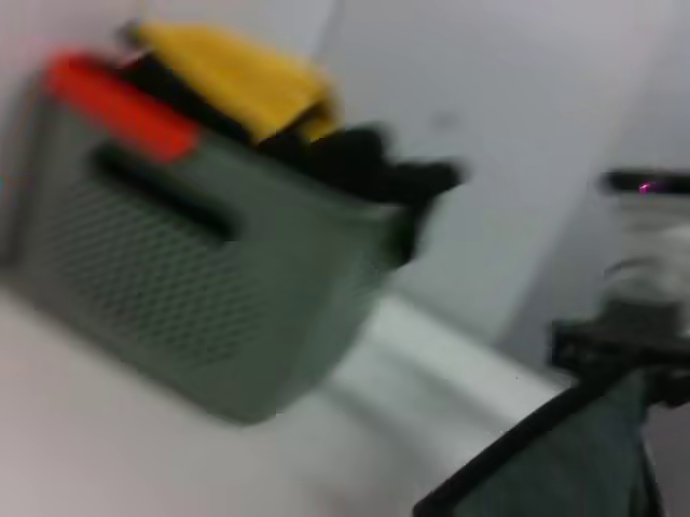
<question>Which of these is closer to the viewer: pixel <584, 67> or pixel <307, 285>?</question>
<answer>pixel <307, 285></answer>
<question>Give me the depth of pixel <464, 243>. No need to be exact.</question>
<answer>about 88 cm</answer>
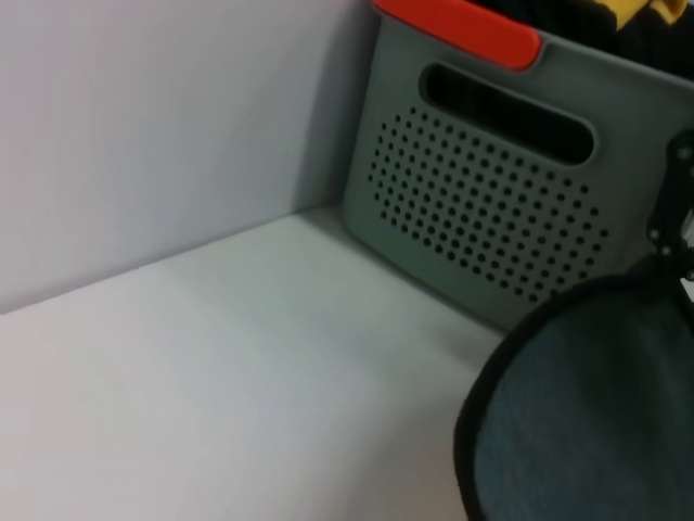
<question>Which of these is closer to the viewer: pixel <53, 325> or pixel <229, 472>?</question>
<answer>pixel <229, 472></answer>
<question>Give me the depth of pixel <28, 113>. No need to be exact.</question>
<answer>about 31 cm</answer>
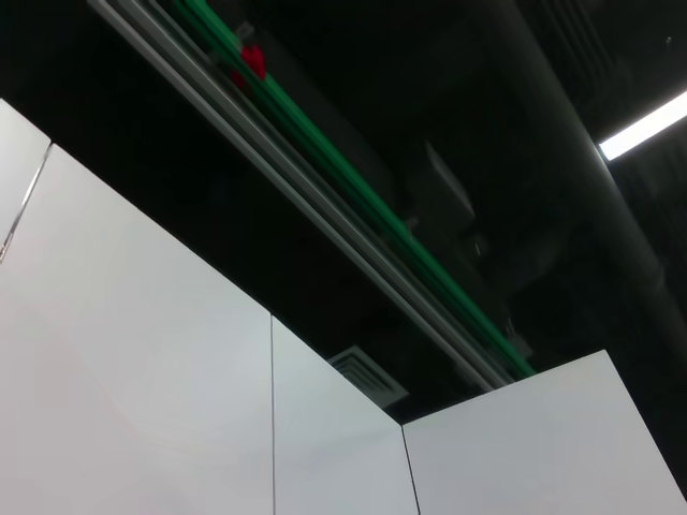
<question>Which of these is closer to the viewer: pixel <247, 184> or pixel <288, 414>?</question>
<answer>pixel <288, 414></answer>
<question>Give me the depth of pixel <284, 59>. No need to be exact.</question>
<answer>about 226 cm</answer>
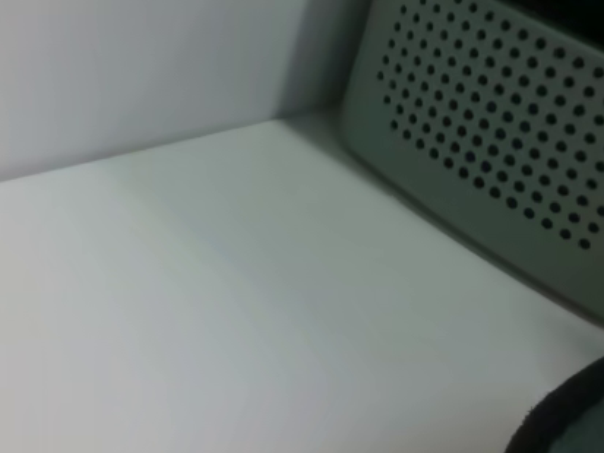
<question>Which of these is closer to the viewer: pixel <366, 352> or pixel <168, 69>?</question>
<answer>pixel <366, 352></answer>
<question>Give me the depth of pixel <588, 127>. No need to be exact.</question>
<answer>about 42 cm</answer>
